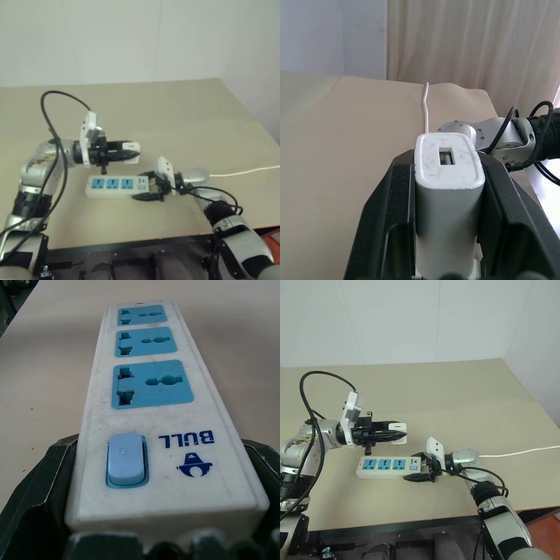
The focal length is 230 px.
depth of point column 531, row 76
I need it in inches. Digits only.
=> 53.2
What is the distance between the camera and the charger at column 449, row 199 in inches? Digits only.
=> 2.7
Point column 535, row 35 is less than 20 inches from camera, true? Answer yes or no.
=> No.
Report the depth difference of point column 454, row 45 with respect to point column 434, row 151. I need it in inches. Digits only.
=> 47.2
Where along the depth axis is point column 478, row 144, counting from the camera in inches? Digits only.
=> 10.7
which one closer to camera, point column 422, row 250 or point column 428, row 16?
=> point column 422, row 250
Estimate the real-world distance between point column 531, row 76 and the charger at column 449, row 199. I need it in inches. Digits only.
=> 58.6
